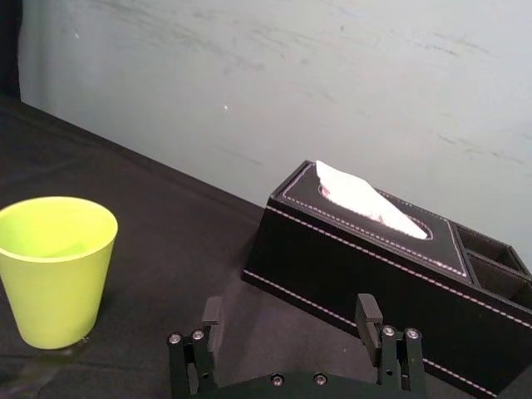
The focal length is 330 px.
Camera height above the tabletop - 215 mm
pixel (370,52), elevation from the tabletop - 226 mm
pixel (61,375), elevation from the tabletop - 0 mm
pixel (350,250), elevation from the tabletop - 80 mm
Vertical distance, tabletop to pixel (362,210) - 96 mm
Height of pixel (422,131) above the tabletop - 135 mm
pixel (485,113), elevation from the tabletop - 197 mm
